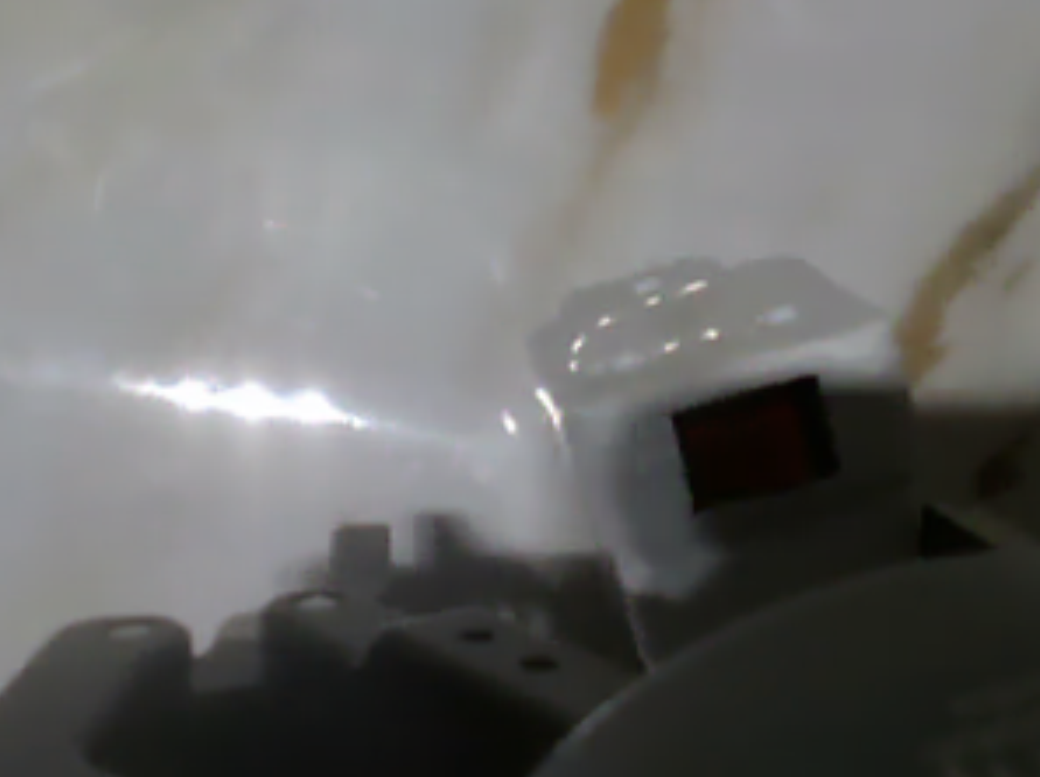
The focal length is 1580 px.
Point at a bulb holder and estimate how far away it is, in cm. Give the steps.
Pixel: (726, 425)
Edges: (584, 489), (899, 363)
Apparent span = √((899 - 584)² + (489 - 363)²) = 339 px
Physical span ≈ 4.3 cm
Distance = focal length · physical span / apparent span = 1580 · 4.3 / 339 = 20.0 cm
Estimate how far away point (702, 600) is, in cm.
20.0
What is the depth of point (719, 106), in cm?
27.8
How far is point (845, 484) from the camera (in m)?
0.199
